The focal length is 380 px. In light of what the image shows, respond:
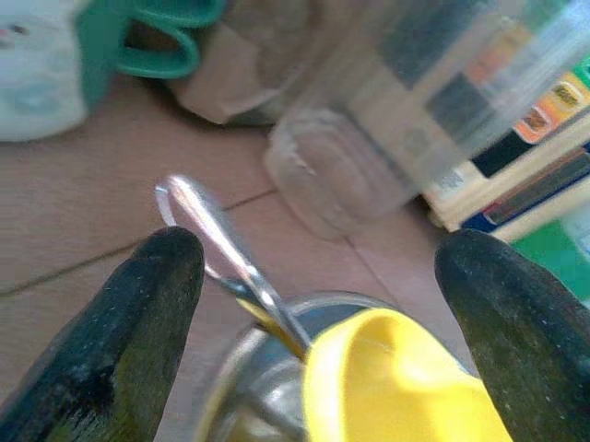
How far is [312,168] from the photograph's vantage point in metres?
0.207

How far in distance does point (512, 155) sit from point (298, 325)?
20.2 centimetres

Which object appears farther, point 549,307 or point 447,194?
point 447,194

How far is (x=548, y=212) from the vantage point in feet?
0.796

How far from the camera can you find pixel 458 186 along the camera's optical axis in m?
0.268

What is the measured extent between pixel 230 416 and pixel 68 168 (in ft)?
0.378

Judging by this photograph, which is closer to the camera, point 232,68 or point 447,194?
point 232,68

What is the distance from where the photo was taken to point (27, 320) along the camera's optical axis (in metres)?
0.113

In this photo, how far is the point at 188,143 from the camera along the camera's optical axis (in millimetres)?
198

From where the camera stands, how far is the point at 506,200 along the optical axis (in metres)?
0.254

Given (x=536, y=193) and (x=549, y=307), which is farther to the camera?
(x=536, y=193)

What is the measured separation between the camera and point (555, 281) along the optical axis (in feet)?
0.230

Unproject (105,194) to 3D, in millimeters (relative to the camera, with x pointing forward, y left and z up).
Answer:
(152, 80, 11)

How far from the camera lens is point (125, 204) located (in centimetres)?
15.5

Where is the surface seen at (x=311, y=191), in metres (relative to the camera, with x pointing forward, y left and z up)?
(0.213, -0.008, 0.017)

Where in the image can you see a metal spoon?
(217, 242)

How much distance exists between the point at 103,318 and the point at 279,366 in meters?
0.087

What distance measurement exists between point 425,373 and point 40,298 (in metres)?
0.128
